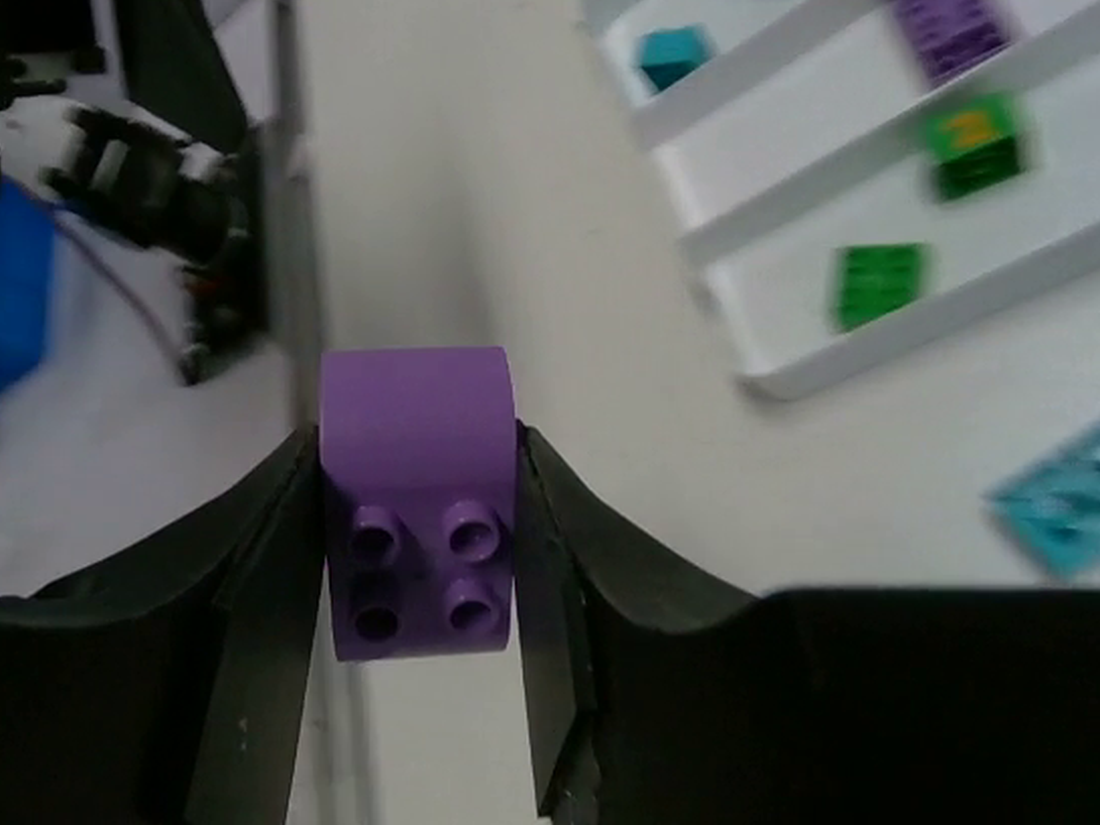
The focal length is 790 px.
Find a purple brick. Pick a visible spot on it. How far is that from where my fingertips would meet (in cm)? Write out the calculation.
Where the fingertips would meet: pixel (425, 445), depth: about 14.9 cm
Purple brick: pixel (414, 424), depth: about 12.8 cm
Forward = object depth - fingertip depth = 12.8 - 14.9 = -2.1 cm
Right of the fingertips: about -0.1 cm
Down from the fingertips: about -0.6 cm
Distance = sqrt(forward^2 + right^2 + down^2) = sqrt((-2.1)^2 + (-0.1)^2 + (-0.6)^2) = 2.2 cm
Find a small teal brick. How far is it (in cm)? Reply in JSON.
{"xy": [671, 53], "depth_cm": 39.4}
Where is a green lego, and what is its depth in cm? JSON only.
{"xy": [883, 275], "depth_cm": 30.8}
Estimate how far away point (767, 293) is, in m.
0.36
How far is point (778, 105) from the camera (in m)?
0.38
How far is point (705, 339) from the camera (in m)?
0.37
